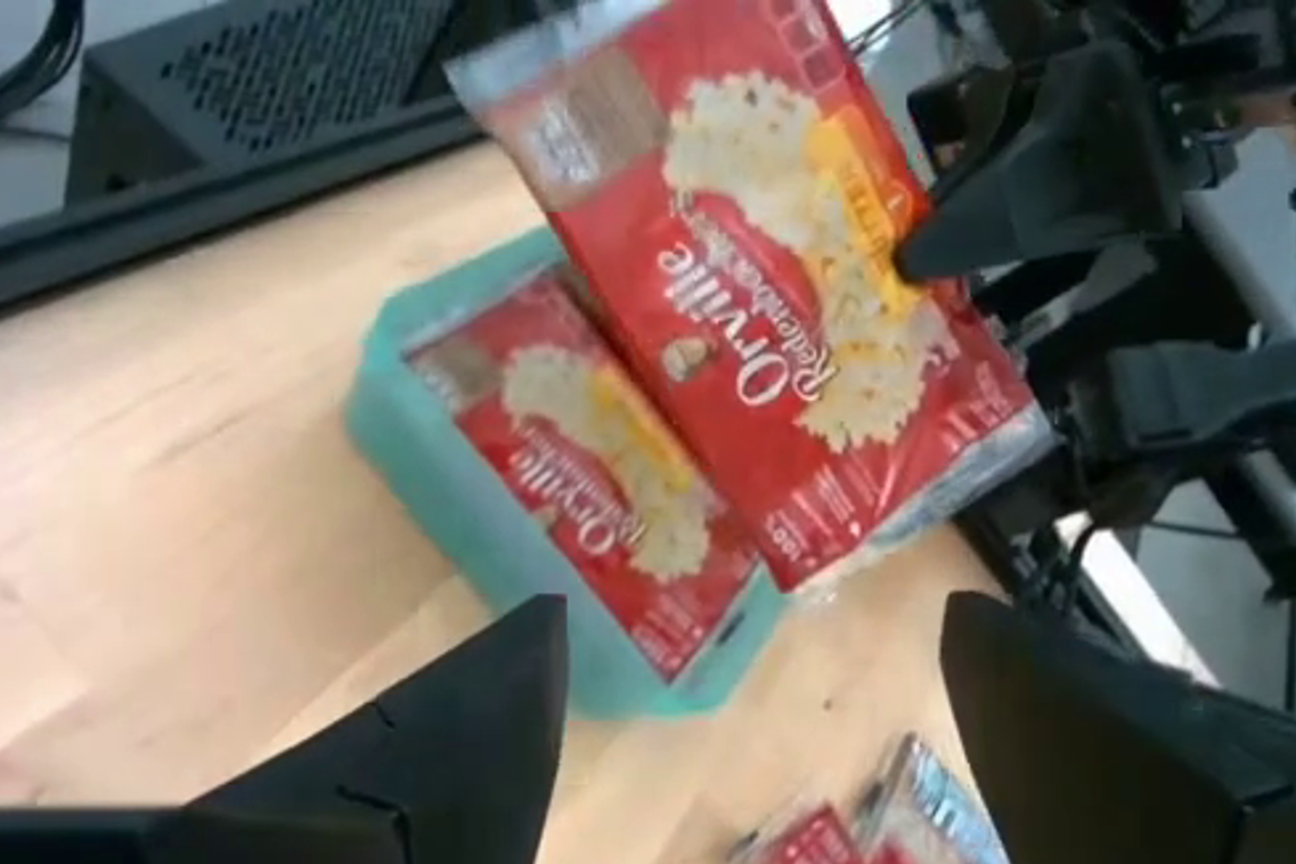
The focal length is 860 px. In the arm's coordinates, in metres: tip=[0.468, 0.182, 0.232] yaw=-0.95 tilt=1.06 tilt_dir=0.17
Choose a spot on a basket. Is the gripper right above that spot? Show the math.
Basket: pixel (422, 435)
Going straight down, the gripper lands at: (265, 853)
Offset right in the picture ≈ 0.006 m
Offset up in the picture ≈ 0.131 m
Picture right, in the arm's axes = (cos(yaw), sin(yaw)) = (cos(-0.95), sin(-0.95)) = (0.582, -0.813)
Picture up, in the arm's axes = (-sin(yaw), cos(yaw)) = (0.813, 0.582)
Move = offset right · picture right + offset up · picture up = 0.006 · (0.582, -0.813) + 0.131 · (0.813, 0.582) = (0.110, 0.071) m
New position = tip + move = (0.468, 0.182) + (0.110, 0.071) = (0.578, 0.253) m
Length of the move = √(0.110² + 0.071²) = 0.131 m
Lined up (within 0.02 m)? 0.131 ≥ 0.02, so no
